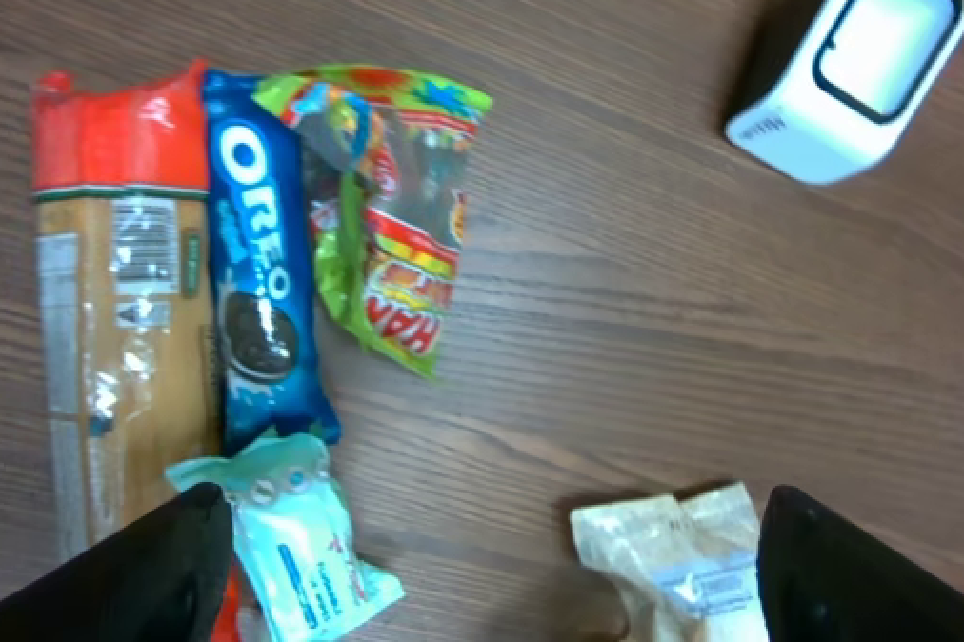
The gummy bag at pixel column 385, row 120 and the white barcode scanner differ in distance from the gripper's fingertips, and the closer object is the gummy bag.
To line the teal wipes pack at pixel column 319, row 591 up with the gripper, the robot's other arm would have to move it in this image to the right.
Considering only the image's vertical axis, the way the teal wipes pack at pixel column 319, row 591 lies from the white barcode scanner is down.
The horizontal direction the white barcode scanner must move in the image to reach the blue Oreo pack at pixel column 254, row 204 is left.
